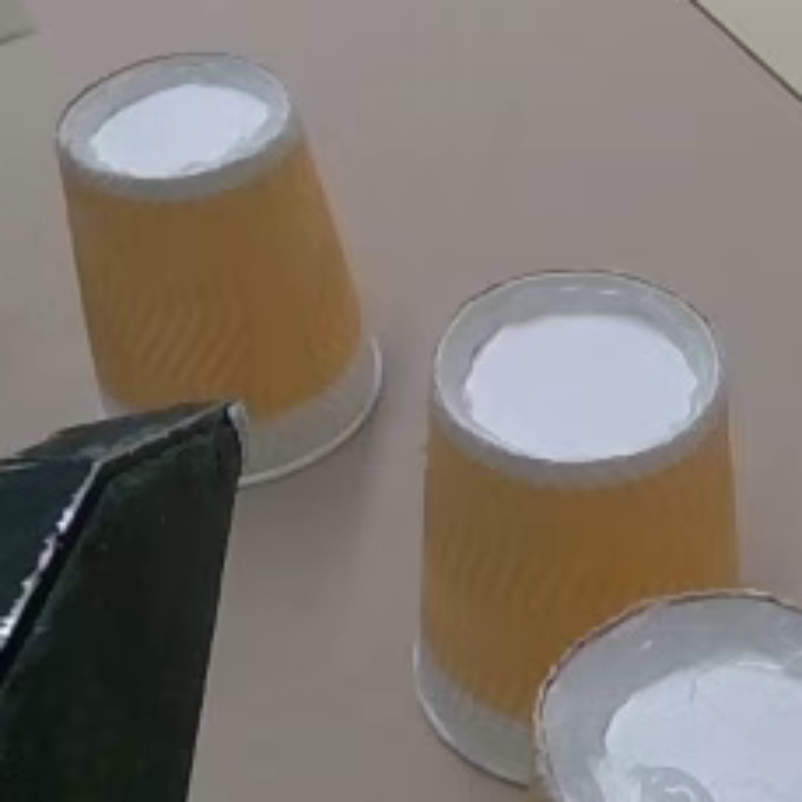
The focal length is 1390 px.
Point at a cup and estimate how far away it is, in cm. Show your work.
Position in the image: (215, 271)
Edge pixels: (135, 69), (274, 473)
Apparent size = sqrt((274 - 135)^2 + (473 - 69)^2) = 427 px
Actual size: about 10.0 cm
Depth = focal length * actual size / apparent size = 1390 * 10.0 / 427 = 32.6 cm
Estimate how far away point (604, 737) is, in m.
0.186
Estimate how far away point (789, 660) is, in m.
0.192
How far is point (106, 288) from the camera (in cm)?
30.7
